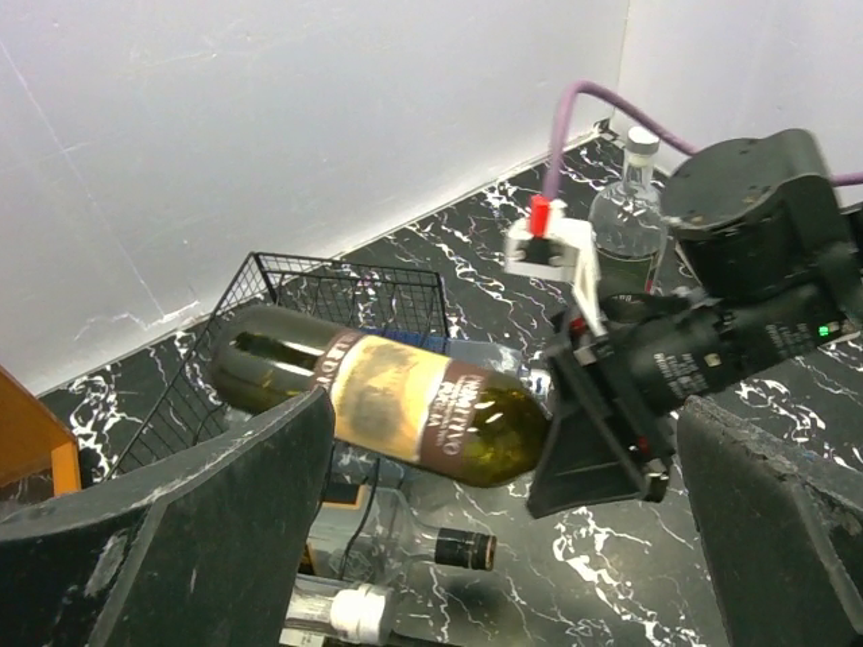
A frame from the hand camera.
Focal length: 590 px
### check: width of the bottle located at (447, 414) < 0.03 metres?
no

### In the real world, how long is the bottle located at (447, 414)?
about 0.210 metres

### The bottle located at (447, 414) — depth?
about 0.338 metres

